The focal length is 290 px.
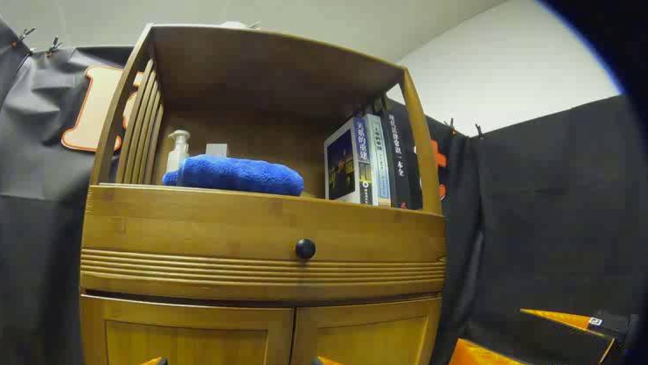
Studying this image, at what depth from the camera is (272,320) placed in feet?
0.94

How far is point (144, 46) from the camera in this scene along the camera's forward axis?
0.42 metres

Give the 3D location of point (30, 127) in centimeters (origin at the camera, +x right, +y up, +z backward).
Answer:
(-72.1, 22.8, -41.6)

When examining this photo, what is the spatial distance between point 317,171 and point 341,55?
0.37 meters

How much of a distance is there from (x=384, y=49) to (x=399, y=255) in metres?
1.67

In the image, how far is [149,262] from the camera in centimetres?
25.1

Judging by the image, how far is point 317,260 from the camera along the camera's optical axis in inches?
13.13

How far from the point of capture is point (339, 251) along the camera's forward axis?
0.35m

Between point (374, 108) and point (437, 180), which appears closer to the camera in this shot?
point (437, 180)

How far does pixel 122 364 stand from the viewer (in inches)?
7.54

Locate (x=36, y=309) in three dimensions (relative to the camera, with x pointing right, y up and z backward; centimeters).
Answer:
(-61.4, -29.3, -30.1)

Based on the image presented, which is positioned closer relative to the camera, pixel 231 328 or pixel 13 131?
pixel 231 328

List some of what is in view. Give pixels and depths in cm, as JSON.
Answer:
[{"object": "pump bottle", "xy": [177, 150], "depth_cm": 53.6}, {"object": "blue towel", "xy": [240, 175], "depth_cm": 36.0}, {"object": "round black knob", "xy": [304, 249], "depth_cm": 32.0}]

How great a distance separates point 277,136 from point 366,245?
530mm

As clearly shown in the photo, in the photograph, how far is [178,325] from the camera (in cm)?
23.9

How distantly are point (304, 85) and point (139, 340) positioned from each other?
2.358 feet

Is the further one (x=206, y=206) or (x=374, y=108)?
(x=374, y=108)

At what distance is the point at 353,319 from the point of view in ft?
1.09
